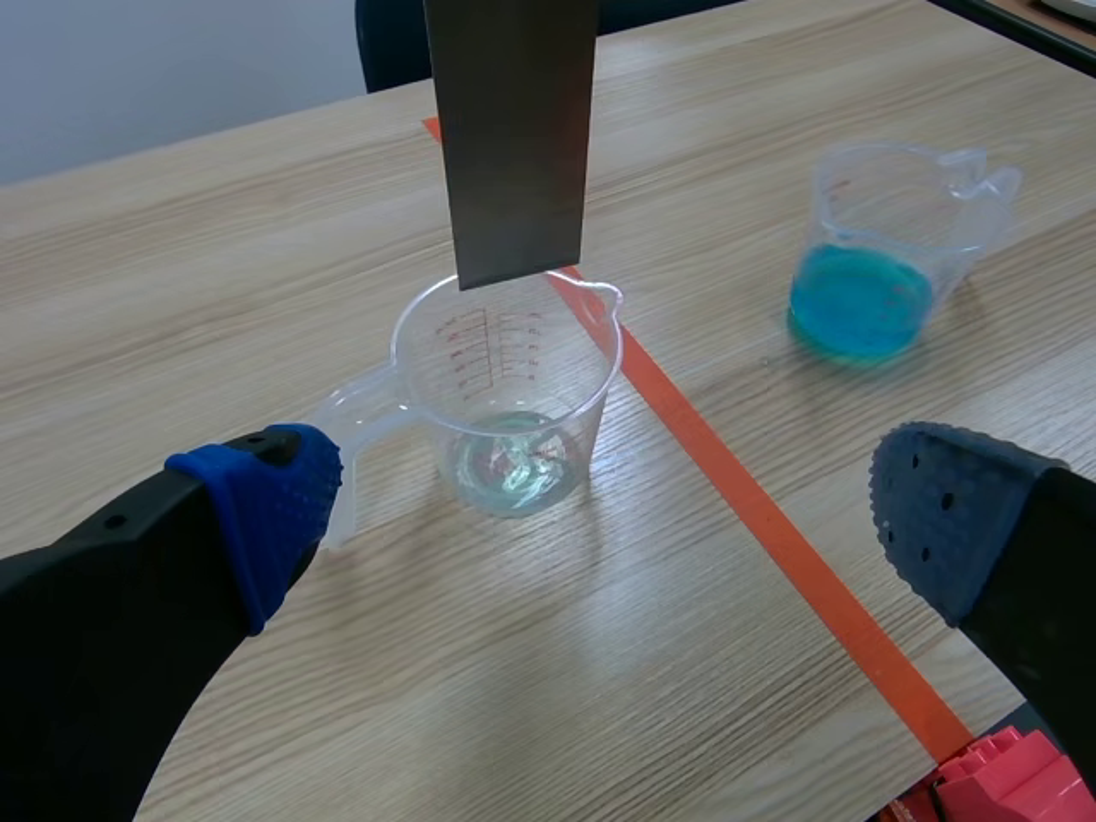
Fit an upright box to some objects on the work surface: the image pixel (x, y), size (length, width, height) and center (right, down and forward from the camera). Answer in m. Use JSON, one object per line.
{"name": "clear plastic measuring cup", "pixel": [509, 382], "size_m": [0.139, 0.089, 0.087], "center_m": [-0.038, -0.002, 0.317]}

